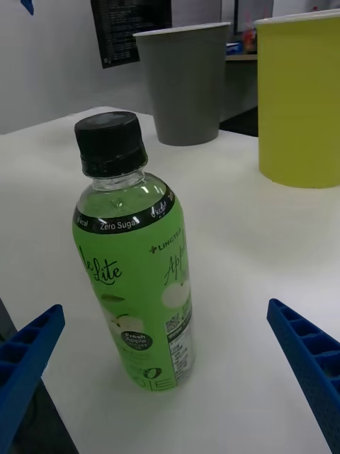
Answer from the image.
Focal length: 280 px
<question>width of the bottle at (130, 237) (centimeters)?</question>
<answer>5.8 cm</answer>
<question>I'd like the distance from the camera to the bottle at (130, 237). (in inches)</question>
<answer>5.2 in</answer>
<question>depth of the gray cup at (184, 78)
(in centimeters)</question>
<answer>55.9 cm</answer>
